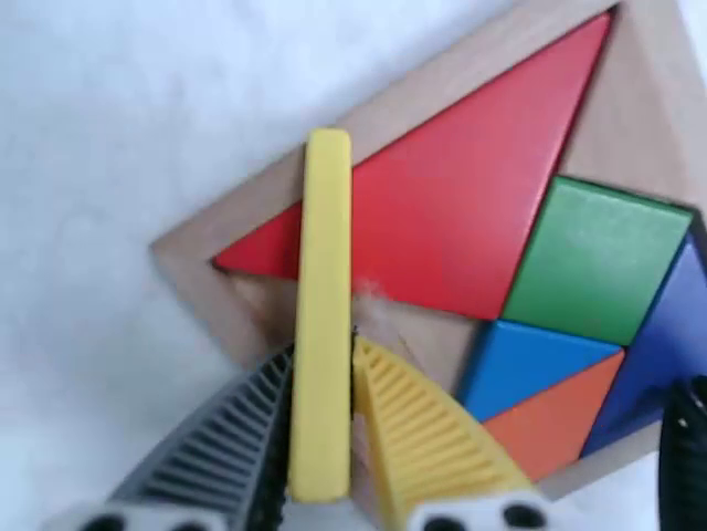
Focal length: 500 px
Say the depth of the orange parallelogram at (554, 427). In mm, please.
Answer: About 129 mm.
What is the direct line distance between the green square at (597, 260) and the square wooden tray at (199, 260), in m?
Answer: About 0.091 m.
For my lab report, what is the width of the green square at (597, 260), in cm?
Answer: About 3.3 cm.
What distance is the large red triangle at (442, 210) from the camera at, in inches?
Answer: About 4.3 in.
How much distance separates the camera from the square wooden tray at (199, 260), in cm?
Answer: About 11.5 cm.
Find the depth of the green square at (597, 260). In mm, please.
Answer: About 113 mm.
